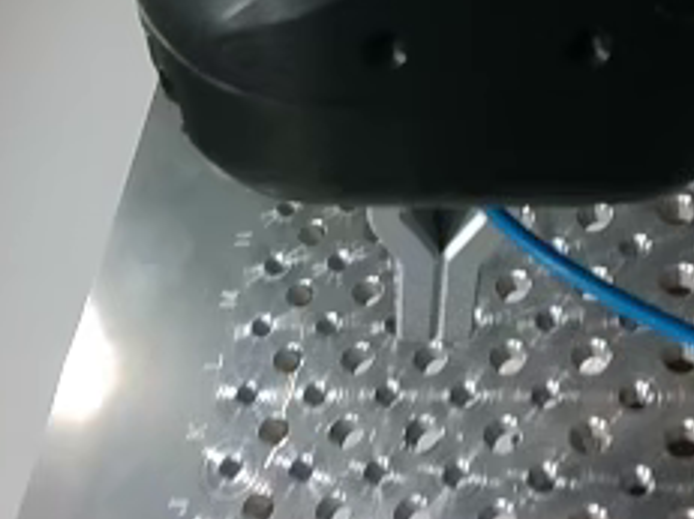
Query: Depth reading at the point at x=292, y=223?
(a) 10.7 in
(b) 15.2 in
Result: a
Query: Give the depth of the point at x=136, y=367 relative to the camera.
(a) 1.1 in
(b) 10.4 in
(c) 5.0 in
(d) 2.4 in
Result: b
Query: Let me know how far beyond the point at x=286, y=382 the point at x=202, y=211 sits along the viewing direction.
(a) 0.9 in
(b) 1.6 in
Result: b
